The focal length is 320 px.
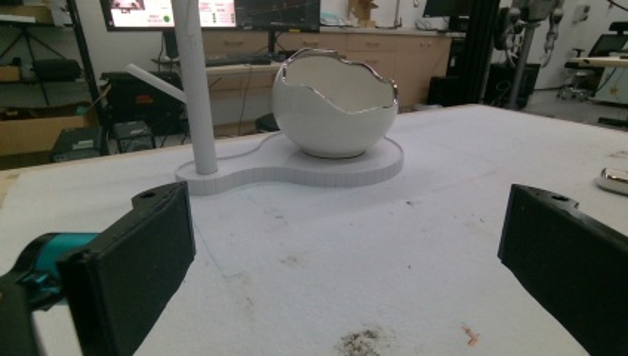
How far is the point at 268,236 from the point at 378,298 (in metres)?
0.089

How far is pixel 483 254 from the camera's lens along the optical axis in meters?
0.216

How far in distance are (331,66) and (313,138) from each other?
0.111 metres

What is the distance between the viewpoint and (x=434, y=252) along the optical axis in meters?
0.216

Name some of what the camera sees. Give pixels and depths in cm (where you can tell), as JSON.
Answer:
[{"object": "upright post", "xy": [196, 89], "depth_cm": 26.9}, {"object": "white egg-shaped bowl", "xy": [333, 104]}]

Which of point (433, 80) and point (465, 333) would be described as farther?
point (433, 80)

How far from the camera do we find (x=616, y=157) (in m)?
0.416

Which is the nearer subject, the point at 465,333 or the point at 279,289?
the point at 465,333

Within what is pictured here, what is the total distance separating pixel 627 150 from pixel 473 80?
1.123 m

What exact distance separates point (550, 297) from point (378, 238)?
159 millimetres

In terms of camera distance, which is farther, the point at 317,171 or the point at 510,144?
the point at 510,144

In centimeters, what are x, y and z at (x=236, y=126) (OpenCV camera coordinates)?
(-51.6, -33.9, 216.9)

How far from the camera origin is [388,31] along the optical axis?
2954 mm

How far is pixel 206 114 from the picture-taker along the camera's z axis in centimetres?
28.2

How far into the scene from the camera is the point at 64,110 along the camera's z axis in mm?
2354

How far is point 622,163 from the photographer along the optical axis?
1.302 ft

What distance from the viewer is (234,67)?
1.478 m

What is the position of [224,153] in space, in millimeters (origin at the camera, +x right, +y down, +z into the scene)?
(-98, -26, 358)
